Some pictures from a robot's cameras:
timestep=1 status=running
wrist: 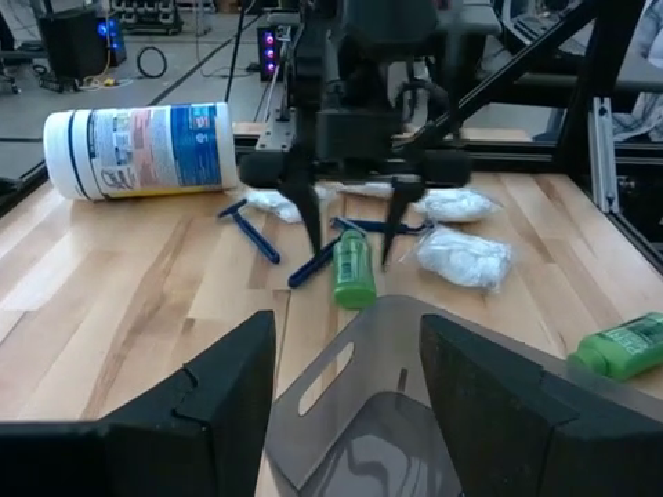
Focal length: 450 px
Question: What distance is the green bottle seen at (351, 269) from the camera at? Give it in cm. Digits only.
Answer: 40.3

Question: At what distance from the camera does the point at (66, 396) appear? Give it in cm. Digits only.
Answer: 30.8

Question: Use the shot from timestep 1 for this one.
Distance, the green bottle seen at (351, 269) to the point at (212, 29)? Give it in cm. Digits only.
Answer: 578.6

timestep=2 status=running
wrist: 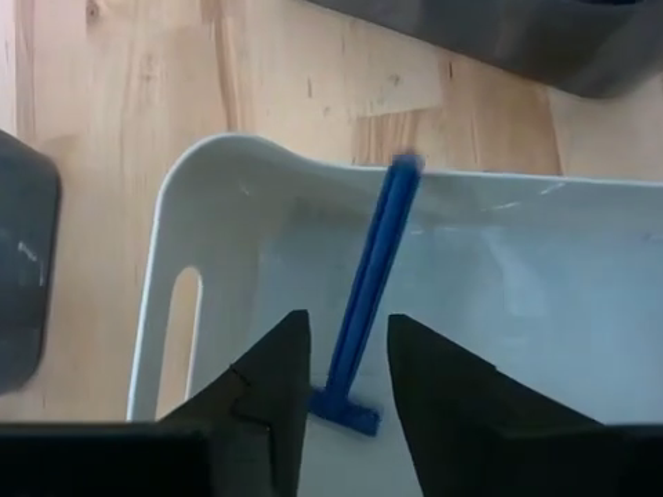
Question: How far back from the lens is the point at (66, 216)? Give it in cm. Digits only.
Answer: 22.0

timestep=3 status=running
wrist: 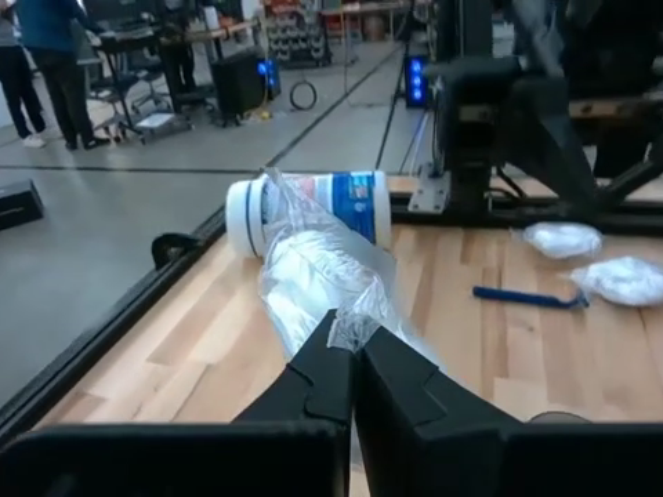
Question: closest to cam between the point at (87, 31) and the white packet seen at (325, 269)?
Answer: white packet seen at (325, 269)

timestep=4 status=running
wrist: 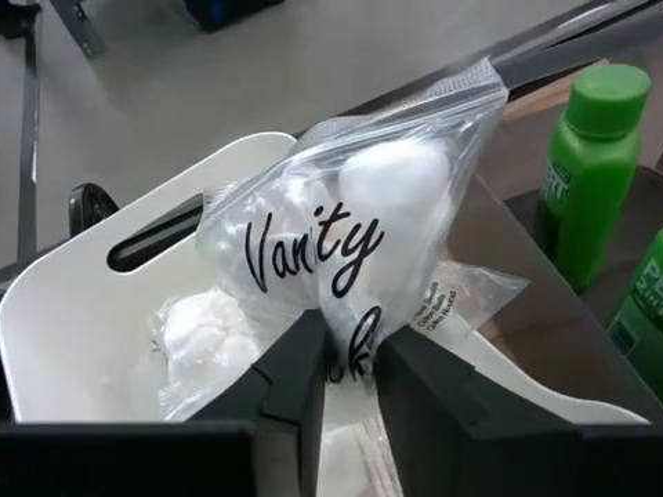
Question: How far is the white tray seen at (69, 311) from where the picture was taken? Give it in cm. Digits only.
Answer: 18.0

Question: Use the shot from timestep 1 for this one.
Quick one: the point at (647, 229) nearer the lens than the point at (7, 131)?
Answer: Yep.

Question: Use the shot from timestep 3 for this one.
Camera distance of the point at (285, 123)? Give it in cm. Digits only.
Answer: 411.9

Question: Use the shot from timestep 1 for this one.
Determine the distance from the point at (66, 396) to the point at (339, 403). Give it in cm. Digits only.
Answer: 19.5

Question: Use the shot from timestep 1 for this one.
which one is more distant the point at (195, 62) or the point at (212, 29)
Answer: point at (212, 29)

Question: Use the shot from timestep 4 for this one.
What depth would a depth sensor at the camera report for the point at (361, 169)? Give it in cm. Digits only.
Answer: 10.8

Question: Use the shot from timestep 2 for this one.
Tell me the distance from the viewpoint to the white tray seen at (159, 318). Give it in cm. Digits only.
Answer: 12.6

